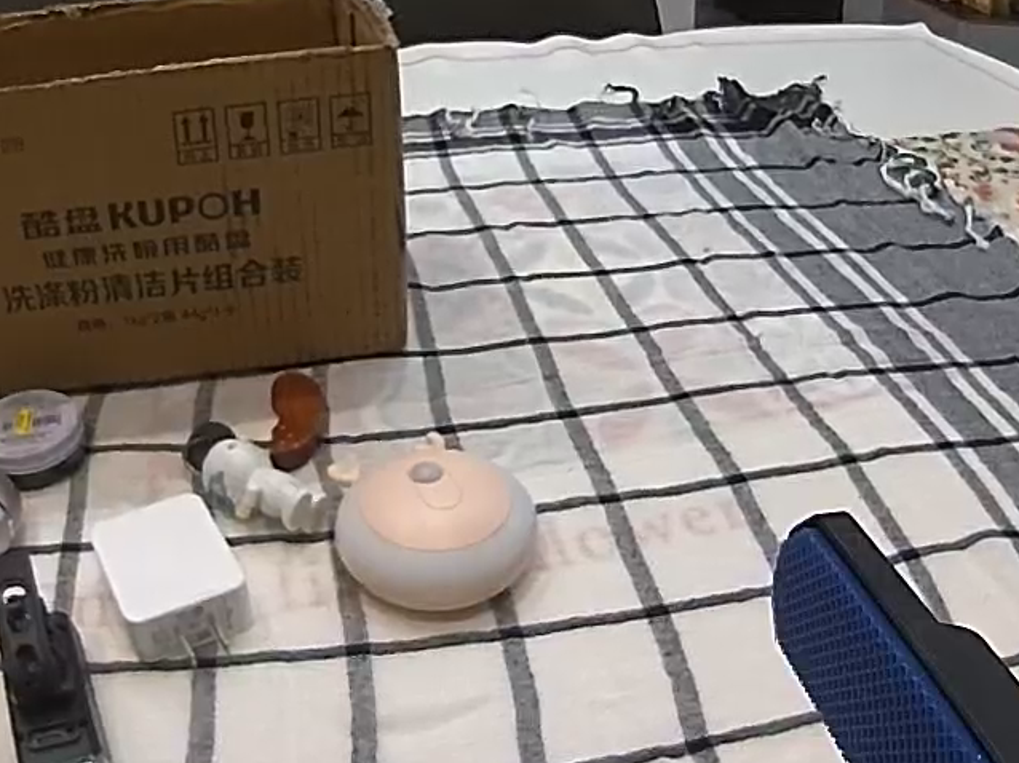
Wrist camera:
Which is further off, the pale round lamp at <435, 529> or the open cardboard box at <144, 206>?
The open cardboard box.
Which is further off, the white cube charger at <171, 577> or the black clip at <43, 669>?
The white cube charger.
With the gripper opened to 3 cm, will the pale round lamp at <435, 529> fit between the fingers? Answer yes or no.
No.
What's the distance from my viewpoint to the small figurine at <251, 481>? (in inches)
Roughly 14.1 in.
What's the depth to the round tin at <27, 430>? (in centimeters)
Roughly 39.2 cm.
